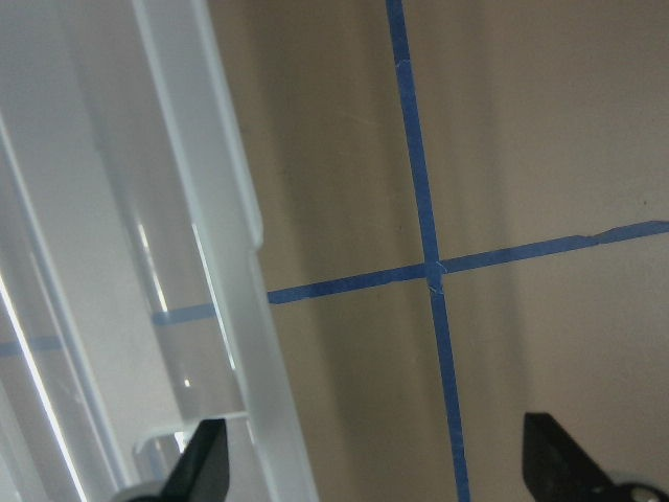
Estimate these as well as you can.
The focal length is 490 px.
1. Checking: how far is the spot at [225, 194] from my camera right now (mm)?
Approximately 317 millimeters.
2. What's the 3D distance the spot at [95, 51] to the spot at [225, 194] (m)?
Roughly 0.114 meters.
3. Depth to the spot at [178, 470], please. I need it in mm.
Looks like 116 millimeters.
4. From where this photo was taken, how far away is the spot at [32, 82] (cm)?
About 29.6 centimeters.
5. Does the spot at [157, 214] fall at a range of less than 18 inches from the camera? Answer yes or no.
yes
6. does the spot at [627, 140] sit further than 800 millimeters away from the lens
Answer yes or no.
no
